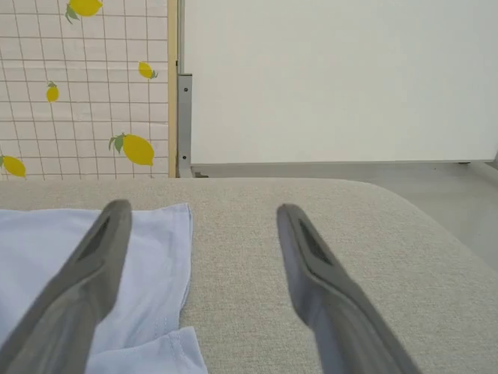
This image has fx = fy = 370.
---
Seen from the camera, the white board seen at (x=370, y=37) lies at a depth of 1.138 m.
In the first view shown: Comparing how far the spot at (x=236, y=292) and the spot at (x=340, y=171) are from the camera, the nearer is the spot at (x=236, y=292).
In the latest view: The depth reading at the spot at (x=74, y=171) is 0.963 m.
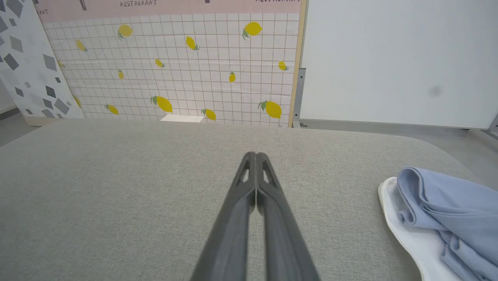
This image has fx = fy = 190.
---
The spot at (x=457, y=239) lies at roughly 0.207 m from the camera.
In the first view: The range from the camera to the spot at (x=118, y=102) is 0.906 m.
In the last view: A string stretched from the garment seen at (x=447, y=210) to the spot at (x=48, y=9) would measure 1.521 m.
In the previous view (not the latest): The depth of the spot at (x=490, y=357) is 0.305 m.
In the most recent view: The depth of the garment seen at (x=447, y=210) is 0.212 m.
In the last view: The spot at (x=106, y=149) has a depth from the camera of 0.388 m.
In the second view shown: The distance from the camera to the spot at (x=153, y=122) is 0.500 m.
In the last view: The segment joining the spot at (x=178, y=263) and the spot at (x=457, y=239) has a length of 0.318 m.
